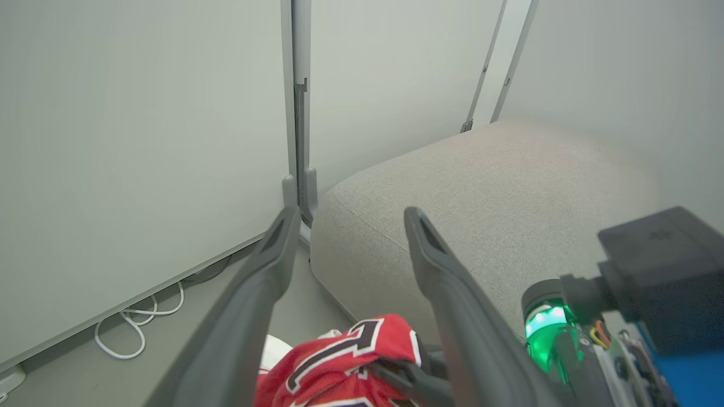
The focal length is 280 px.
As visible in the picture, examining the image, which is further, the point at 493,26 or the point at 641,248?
the point at 493,26

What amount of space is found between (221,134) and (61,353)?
593mm

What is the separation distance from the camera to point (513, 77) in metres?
1.20

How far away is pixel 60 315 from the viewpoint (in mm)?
507

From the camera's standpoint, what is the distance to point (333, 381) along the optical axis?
5.07 inches

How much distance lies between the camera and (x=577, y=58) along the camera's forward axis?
1008 mm

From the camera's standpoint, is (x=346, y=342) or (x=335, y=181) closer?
(x=346, y=342)

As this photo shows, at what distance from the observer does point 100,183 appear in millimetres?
474

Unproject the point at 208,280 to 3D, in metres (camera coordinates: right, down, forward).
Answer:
(-0.424, 0.237, 0.755)

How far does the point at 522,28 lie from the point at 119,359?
166.8cm

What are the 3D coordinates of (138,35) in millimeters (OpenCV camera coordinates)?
(-359, -255, 426)

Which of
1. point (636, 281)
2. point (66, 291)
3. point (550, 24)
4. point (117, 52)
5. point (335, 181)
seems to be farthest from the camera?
point (550, 24)

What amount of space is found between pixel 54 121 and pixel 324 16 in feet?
1.80

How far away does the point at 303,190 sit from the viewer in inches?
33.76

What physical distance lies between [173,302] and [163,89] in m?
0.52

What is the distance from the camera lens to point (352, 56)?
748 mm

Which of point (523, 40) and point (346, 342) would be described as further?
point (523, 40)

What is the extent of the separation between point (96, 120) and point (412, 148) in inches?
40.42

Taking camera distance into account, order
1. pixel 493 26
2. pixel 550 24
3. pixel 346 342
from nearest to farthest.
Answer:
pixel 346 342 → pixel 550 24 → pixel 493 26

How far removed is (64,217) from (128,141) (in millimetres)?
169

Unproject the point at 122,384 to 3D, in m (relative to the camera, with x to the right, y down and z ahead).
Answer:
(-0.483, 0.384, 0.525)

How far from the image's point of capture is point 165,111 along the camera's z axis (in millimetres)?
500

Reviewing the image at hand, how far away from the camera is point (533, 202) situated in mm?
525
